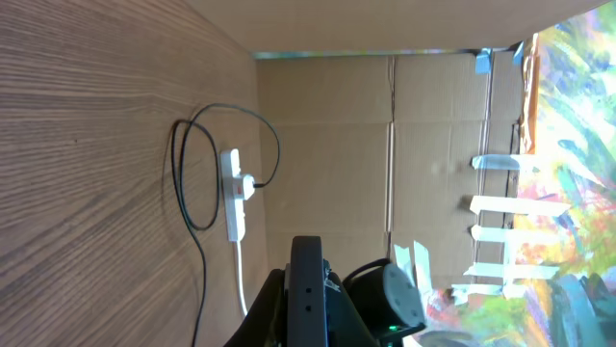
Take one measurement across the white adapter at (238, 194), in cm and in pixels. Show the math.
Actual size ≈ 20.4 cm
Edge pixels: (235, 148), (242, 237)
Size in pixels = sqrt((242 - 235)^2 + (237 - 148)^2) = 89 px
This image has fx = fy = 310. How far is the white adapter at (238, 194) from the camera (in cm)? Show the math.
Distance from the camera = focal length * actual size / size in pixels = 310 * 20.4 / 89 = 71.1 cm
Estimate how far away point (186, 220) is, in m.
0.482
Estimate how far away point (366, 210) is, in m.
1.076
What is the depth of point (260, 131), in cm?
102.6
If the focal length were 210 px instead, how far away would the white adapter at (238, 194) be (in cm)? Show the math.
Distance from the camera = focal length * actual size / size in pixels = 210 * 20.4 / 89 = 48.1 cm
